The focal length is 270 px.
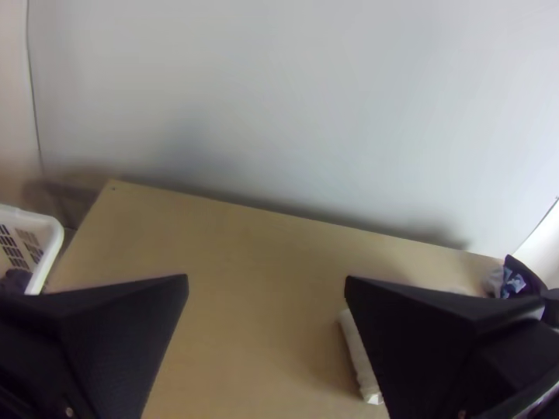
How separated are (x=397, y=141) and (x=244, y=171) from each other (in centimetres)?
37.2

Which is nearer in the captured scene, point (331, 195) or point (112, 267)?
point (112, 267)

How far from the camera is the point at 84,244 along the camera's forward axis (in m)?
0.369

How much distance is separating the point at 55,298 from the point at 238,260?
1.328 ft

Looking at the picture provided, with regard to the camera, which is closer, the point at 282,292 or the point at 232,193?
the point at 282,292

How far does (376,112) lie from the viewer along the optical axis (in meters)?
0.524

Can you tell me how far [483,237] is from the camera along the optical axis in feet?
2.634

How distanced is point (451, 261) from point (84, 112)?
40.37 inches

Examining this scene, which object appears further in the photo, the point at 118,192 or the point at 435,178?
the point at 435,178

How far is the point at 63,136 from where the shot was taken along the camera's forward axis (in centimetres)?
54.3

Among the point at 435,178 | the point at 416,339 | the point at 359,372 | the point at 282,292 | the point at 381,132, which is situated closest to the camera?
the point at 416,339

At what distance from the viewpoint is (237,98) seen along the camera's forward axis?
0.513 meters

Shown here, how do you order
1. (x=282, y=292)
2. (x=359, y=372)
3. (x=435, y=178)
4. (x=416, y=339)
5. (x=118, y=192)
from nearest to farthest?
(x=416, y=339) → (x=359, y=372) → (x=282, y=292) → (x=118, y=192) → (x=435, y=178)

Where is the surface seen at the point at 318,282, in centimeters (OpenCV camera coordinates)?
(7.0, 12.7, 45.6)

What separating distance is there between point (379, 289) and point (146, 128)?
0.618 meters

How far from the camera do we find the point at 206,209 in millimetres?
510

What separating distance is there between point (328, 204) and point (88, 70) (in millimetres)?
694

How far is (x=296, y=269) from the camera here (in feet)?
1.519

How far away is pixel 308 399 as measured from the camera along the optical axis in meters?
0.299

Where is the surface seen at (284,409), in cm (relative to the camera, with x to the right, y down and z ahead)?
(1.0, 26.4, 28.3)

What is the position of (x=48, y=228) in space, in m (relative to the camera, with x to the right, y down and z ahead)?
(-0.413, 0.032, 0.347)

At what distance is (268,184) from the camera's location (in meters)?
0.658

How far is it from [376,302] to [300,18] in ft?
1.636
